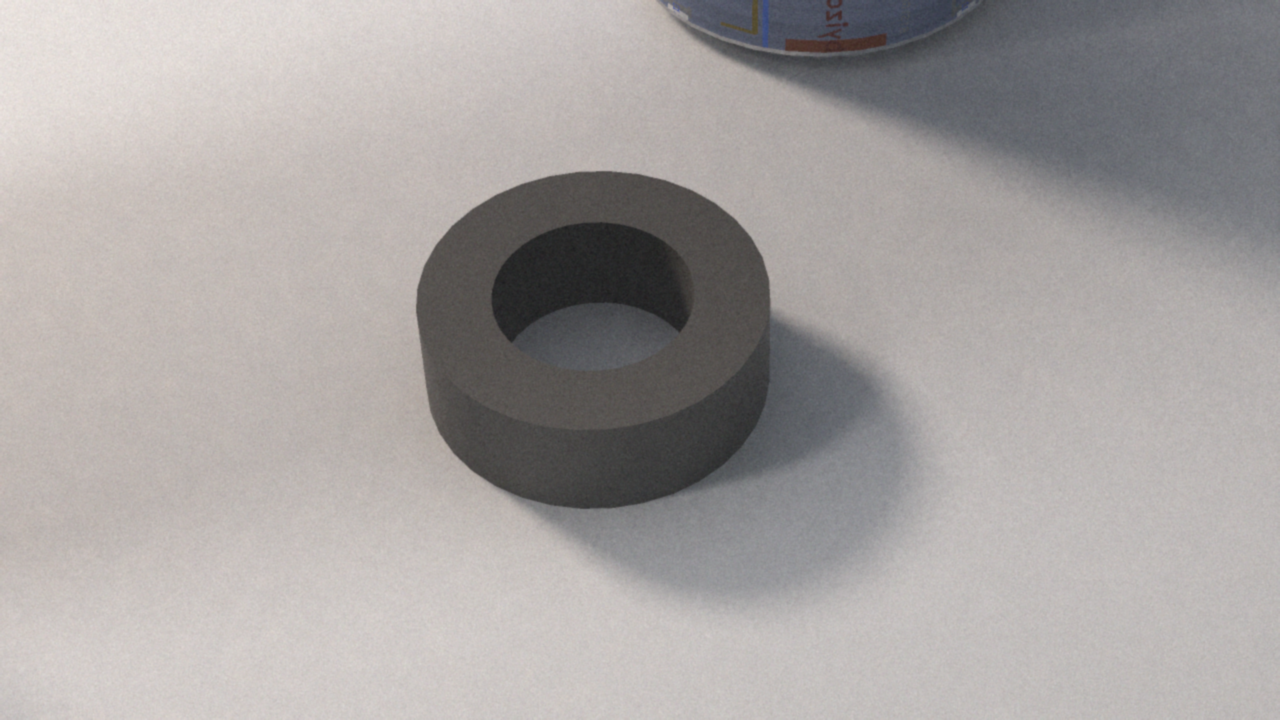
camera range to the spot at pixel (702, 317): 404 millimetres
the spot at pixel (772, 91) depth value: 466 millimetres
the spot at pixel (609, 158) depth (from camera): 455 millimetres
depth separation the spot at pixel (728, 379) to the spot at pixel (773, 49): 71 millimetres
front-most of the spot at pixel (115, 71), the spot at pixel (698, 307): the spot at pixel (698, 307)
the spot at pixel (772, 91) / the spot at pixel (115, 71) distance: 120 millimetres
